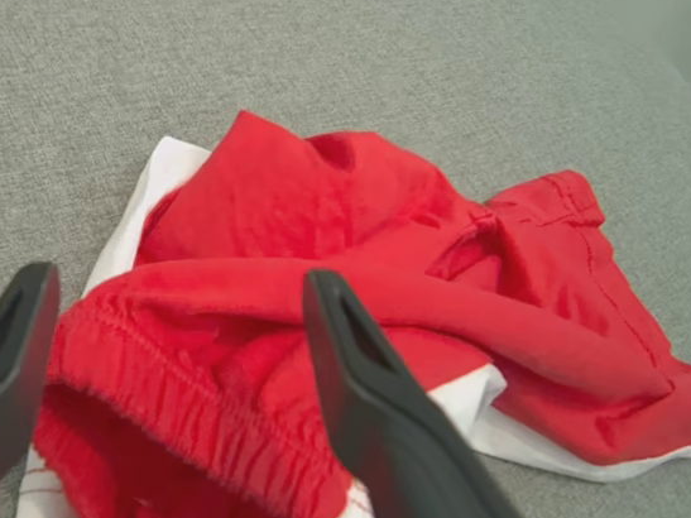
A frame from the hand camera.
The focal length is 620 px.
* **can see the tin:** no
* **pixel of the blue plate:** can't see any blue plate
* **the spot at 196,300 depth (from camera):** 11.4 cm
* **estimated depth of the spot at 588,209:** 31.9 cm
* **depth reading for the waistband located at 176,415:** 10.4 cm
